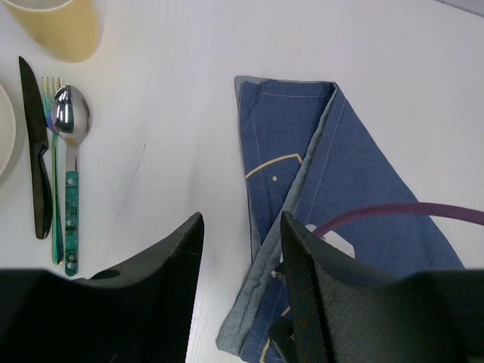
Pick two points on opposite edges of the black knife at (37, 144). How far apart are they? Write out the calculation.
Physical size ≈ 20.1 cm
Edges: (30, 68), (46, 236)
Apparent size = sqrt((46 - 30)^2 + (236 - 68)^2) = 169 px
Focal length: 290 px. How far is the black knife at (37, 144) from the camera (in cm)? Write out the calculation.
Depth = focal length * physical size / apparent size = 290 * 20.1 / 169 = 34.5 cm
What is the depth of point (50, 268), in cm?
31.2
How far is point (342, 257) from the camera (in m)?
0.088
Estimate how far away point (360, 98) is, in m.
0.444
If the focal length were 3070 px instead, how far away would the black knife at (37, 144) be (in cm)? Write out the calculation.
Depth = focal length * physical size / apparent size = 3070 * 20.1 / 169 = 365.1 cm
